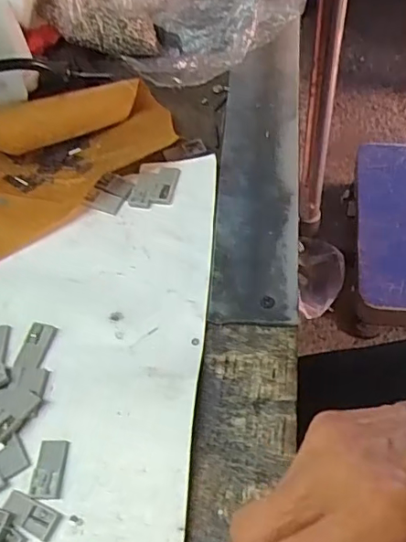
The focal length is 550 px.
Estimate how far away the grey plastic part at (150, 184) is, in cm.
36.6
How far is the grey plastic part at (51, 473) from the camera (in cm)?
26.5
